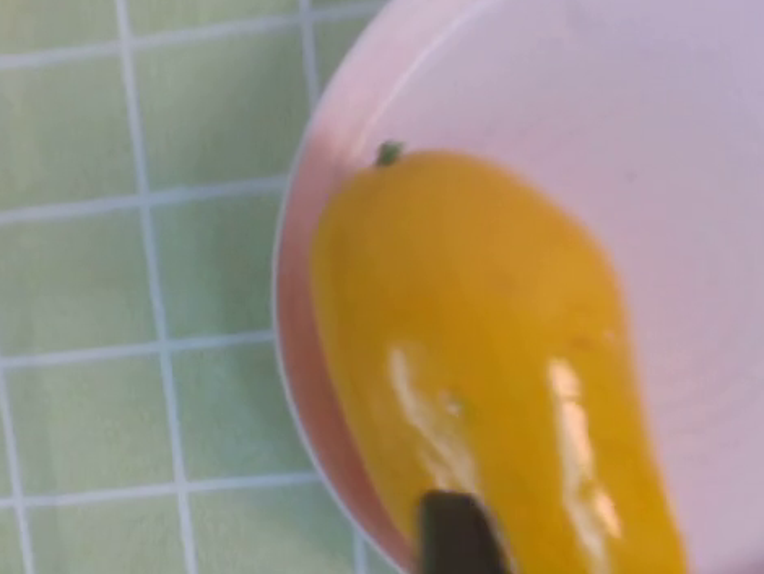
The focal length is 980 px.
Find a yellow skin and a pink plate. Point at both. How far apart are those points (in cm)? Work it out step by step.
Yellow skin: pixel (473, 332), depth: about 20.9 cm
Pink plate: pixel (654, 101), depth: about 25.1 cm
Gap across the image: about 8.0 cm
Depth gap = 25.1 - 20.9 = 4.2 cm
Distance = sqrt(gap across the image^2 + depth gap^2) = sqrt(8.0^2 + 4.2^2) = 9.0 cm
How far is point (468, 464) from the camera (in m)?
0.216
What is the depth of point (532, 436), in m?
0.211
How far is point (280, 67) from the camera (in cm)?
27.0
